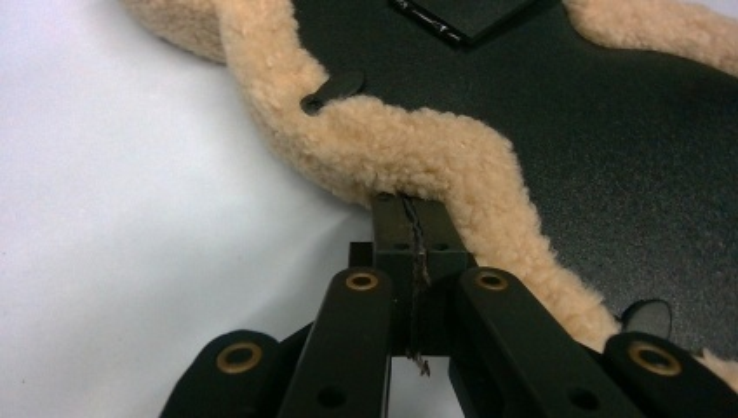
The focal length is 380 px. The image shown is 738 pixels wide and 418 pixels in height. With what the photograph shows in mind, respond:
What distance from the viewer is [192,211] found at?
12.5 cm

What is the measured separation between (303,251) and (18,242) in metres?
0.092

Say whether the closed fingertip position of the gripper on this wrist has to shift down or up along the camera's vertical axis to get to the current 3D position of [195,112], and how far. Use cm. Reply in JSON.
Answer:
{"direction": "up", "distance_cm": 4.4}

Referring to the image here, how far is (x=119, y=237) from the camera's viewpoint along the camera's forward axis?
120 mm

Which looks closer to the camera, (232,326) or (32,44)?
(232,326)

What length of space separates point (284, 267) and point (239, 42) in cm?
7.3

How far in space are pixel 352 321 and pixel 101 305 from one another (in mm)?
92

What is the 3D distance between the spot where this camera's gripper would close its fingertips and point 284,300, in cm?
4.0

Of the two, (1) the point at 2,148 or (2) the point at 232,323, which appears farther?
(1) the point at 2,148

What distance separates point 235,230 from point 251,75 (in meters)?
0.049

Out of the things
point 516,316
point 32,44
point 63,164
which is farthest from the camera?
point 32,44

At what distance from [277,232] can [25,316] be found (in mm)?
75

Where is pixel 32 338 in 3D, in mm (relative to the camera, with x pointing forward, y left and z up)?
(106, 95, -36)

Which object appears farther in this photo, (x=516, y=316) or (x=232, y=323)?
(x=232, y=323)

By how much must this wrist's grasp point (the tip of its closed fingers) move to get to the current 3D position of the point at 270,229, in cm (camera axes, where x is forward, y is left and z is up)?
(1.0, 4.2, 0.1)

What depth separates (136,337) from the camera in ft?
0.351

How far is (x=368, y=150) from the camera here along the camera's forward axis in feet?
0.338

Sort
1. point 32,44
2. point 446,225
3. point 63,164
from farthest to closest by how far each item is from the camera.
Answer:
1. point 32,44
2. point 63,164
3. point 446,225

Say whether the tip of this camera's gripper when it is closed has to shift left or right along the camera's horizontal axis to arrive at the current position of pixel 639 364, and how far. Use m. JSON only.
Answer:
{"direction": "right", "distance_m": 0.030}

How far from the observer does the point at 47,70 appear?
14.8cm

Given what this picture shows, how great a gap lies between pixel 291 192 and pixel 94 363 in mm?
73

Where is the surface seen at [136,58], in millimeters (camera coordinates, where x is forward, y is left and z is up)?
(153, 95, 62)

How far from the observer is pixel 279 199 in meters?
0.127

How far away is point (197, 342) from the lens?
10.7cm

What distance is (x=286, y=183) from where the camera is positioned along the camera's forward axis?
0.130 m

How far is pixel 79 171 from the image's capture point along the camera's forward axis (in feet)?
0.424

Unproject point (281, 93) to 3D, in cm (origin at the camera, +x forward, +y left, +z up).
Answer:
(11.4, 2.7, 3.5)
